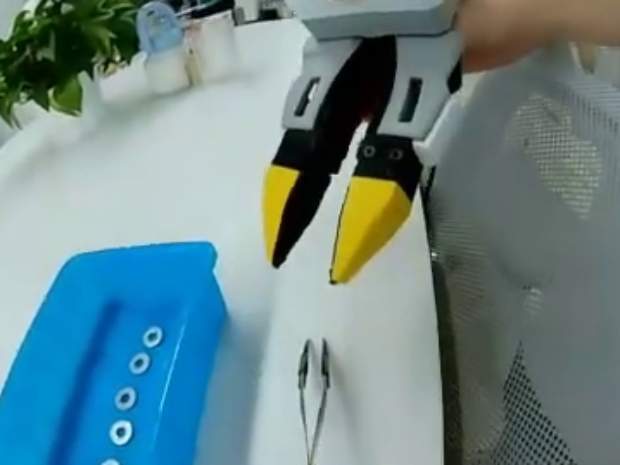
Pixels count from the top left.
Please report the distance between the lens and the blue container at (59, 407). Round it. ~7 in
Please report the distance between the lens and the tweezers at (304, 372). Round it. ~8 in
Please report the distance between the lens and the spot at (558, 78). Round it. ~8 in
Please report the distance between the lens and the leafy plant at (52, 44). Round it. ~16 in
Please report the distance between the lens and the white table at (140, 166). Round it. ~17 in
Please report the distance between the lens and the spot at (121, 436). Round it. ~7 in
